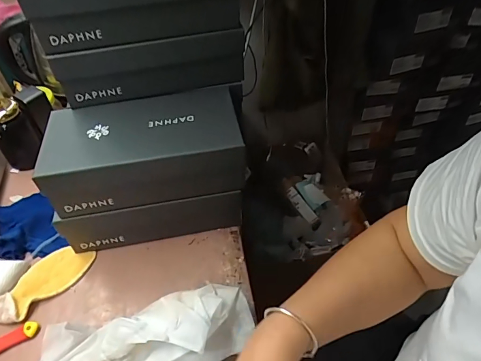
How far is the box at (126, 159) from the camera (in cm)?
62.4
